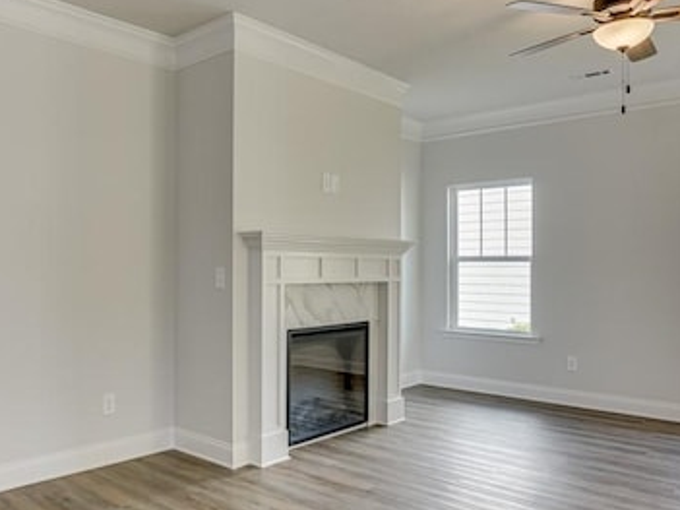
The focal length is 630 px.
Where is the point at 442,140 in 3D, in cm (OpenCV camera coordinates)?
(104, -117, 661)

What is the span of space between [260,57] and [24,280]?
6.58ft

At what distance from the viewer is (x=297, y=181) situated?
14.2 ft

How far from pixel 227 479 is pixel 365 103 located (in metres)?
2.97

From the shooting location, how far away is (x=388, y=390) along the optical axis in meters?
5.00

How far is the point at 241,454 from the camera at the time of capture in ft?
12.6

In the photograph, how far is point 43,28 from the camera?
3517 mm

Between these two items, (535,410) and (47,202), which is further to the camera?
(535,410)

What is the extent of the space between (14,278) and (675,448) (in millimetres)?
4437

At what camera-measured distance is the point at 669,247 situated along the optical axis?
5.38 metres

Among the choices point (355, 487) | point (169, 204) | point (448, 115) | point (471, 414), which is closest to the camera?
point (355, 487)

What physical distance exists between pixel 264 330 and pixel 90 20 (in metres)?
2.16

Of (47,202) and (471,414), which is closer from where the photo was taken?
(47,202)

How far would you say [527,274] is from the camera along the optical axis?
240 inches

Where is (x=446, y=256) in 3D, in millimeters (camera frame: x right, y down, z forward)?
(1071, 27, 6527)

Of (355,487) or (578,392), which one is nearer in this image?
(355,487)

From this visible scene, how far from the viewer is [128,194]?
3942 millimetres

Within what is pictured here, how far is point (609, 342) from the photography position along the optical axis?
18.5 ft

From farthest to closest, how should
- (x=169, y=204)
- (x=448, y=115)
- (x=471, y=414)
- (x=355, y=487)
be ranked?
1. (x=448, y=115)
2. (x=471, y=414)
3. (x=169, y=204)
4. (x=355, y=487)

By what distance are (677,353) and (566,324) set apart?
883mm

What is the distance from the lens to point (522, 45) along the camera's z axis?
4.48 metres

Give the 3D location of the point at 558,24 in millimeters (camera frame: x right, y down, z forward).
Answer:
(1353, -1437, 4097)

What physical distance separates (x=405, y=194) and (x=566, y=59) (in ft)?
7.18
